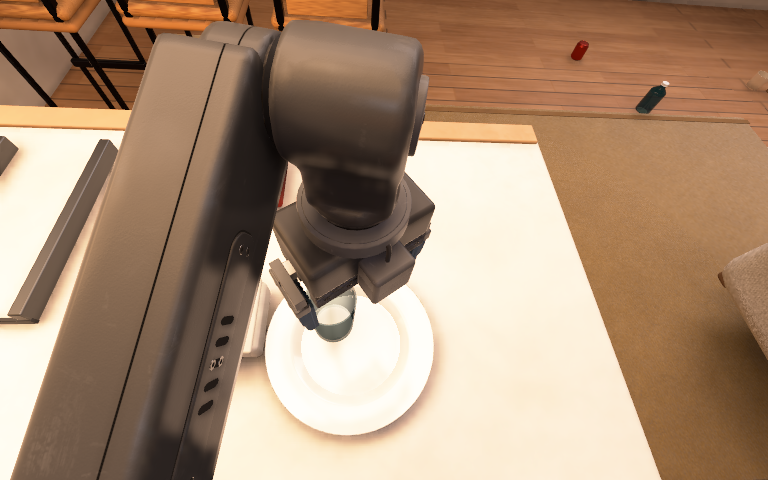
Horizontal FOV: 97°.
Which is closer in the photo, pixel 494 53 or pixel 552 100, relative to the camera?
pixel 552 100

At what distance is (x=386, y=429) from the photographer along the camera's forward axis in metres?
0.493

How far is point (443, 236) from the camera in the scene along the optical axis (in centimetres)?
66.7

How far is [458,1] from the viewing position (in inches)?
119.36

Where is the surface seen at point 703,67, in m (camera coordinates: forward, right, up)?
(2.804, 2.617, 1.413)

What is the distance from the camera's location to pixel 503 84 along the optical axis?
2.471 metres

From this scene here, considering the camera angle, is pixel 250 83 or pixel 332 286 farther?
pixel 332 286

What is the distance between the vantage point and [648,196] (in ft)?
6.580

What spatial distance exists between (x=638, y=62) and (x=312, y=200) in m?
3.611

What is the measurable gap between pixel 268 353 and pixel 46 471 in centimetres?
43.8

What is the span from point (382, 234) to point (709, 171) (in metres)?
2.869

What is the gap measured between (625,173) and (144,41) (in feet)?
10.854

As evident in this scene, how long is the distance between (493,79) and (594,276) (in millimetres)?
1583

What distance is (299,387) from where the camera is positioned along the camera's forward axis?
49.5 centimetres

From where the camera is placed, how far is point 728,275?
1.364 metres

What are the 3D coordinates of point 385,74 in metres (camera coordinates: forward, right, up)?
(0.120, 0.001, 0.058)

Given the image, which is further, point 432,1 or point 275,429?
point 432,1

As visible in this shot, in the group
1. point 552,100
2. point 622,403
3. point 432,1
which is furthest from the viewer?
point 432,1

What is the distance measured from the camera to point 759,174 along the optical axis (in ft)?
7.146

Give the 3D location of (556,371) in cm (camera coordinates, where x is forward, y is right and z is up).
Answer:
(55.3, 27.9, -21.3)

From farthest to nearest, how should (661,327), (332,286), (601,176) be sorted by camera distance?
1. (601,176)
2. (661,327)
3. (332,286)

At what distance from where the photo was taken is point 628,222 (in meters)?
1.895

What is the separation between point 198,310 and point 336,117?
0.267ft
